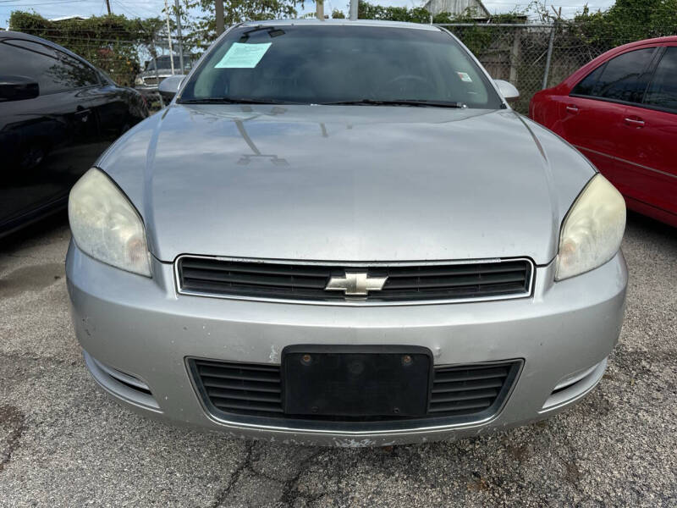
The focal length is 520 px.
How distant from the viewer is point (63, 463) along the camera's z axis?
1571mm

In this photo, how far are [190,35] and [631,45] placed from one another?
8.27m

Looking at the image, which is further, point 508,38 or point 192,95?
point 508,38

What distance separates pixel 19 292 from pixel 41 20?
59.5 ft

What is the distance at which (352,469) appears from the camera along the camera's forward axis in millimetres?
1582

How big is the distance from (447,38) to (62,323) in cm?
239

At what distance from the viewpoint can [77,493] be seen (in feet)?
4.80

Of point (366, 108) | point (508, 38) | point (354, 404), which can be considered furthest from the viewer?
point (508, 38)

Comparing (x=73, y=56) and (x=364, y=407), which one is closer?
(x=364, y=407)

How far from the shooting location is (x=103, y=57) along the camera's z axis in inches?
490

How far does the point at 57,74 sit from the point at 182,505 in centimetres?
329

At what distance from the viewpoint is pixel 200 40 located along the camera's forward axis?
1002 centimetres

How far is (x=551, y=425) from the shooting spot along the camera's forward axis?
70.3 inches

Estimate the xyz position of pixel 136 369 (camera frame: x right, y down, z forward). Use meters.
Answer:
(-0.51, 0.29, 1.31)

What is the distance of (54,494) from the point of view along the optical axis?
57.4 inches

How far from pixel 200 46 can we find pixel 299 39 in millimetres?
8518

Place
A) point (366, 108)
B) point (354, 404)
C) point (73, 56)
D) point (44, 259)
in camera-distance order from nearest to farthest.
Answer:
1. point (354, 404)
2. point (366, 108)
3. point (44, 259)
4. point (73, 56)

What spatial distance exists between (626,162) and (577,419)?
7.58ft

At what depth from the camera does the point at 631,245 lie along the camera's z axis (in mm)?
3582

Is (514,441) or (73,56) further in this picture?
(73,56)

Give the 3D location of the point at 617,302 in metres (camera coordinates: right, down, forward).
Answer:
(0.75, 0.13, 1.39)

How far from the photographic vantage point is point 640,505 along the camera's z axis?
1444 millimetres

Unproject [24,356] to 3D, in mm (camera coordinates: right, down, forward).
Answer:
(-1312, 427, 2164)
